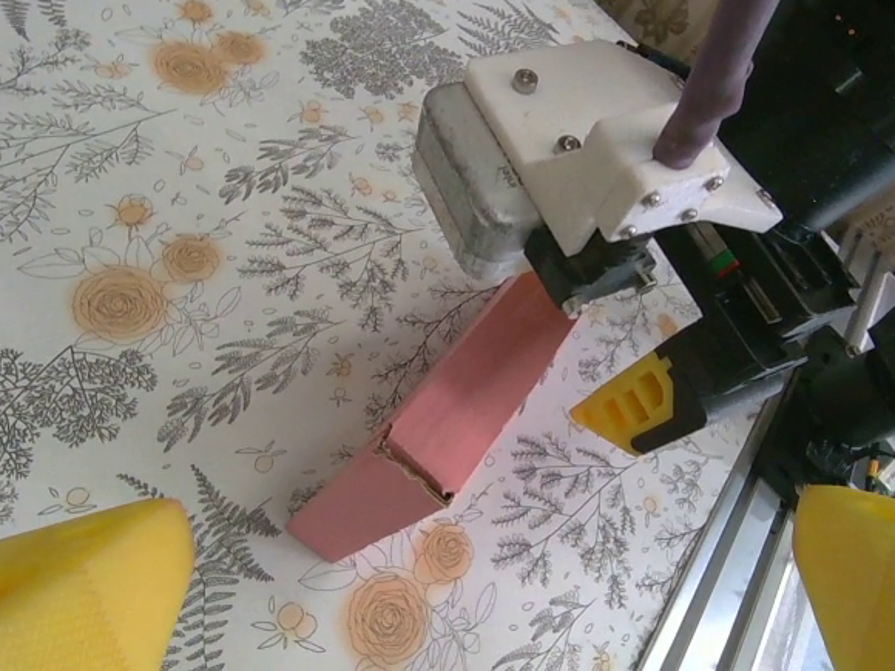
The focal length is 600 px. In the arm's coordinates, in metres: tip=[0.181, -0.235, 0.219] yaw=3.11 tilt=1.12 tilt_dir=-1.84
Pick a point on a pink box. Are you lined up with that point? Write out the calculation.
Pink box: pixel (412, 469)
Where the gripper would land if lowered vertically: (271, 645)
Error right in the picture ≈ 0.014 m
Error up in the picture ≈ 0.035 m
Picture right, in the arm's axes = (cos(yaw), sin(yaw)) = (cos(3.11), sin(3.11)) = (-1.000, 0.032)
Picture up, in the arm's axes = (-sin(yaw), cos(yaw)) = (-0.032, -1.000)
Move = error right * picture right + error up * picture up = 0.014 * (-1.000, 0.032) + 0.035 * (-0.032, -1.000) = (-0.015, -0.035) m
Target = tip + move = (0.181, -0.235) + (-0.015, -0.035) = (0.166, -0.270) m
Length of the move = sqrt((-0.015)^2 + (-0.035)^2) = 0.038 m
Lined up (within 0.02 m)? 0.038 >= 0.02, so no
